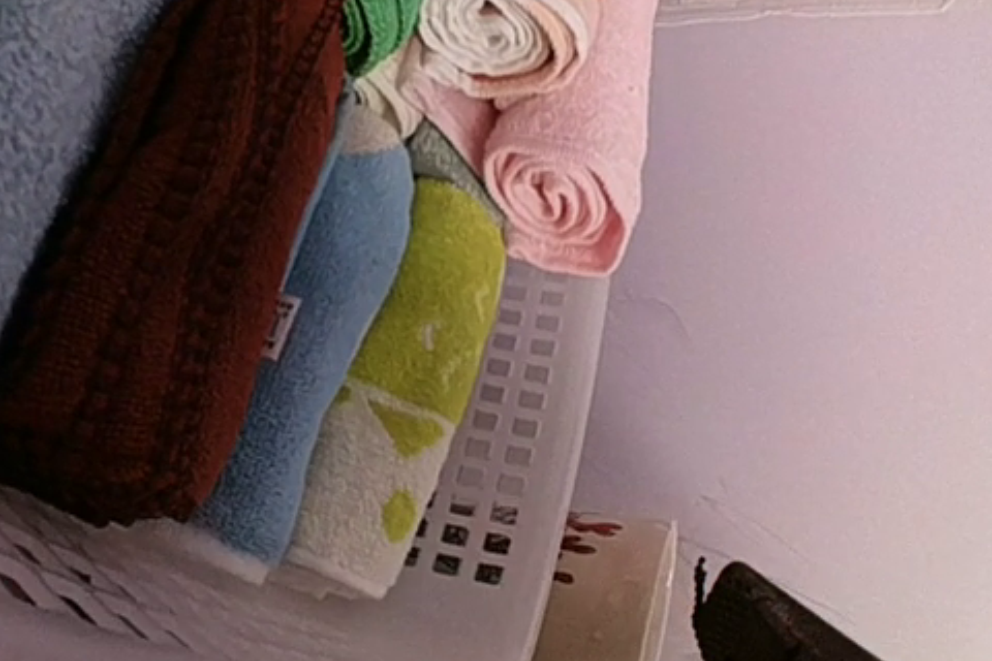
Where do I need to move, side to side and up and down, to be pointing at the cup? 75 mm right / 124 mm down
Approach-axis distance from fingertips to the cup, please. roughly 88 mm
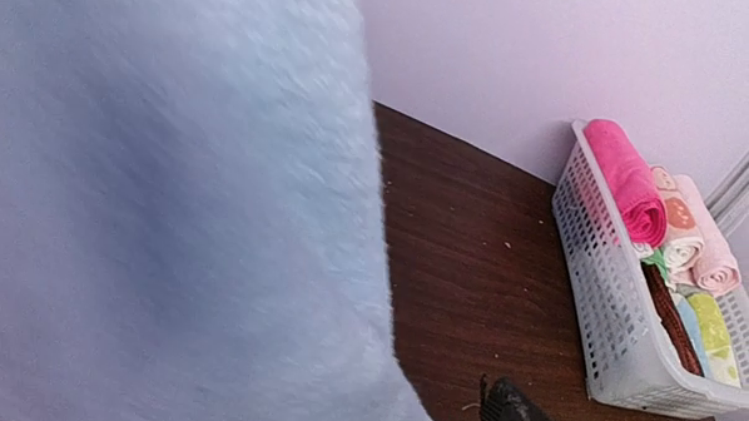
Approach-axis distance from fingertips to the towel at [628, 173], please. roughly 266 mm
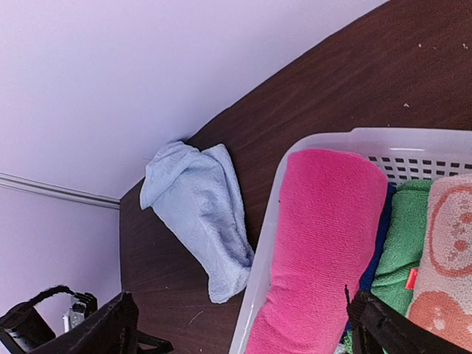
Approach-axis distance from fingertips to the blue towel at [384, 224], please. roughly 72 mm
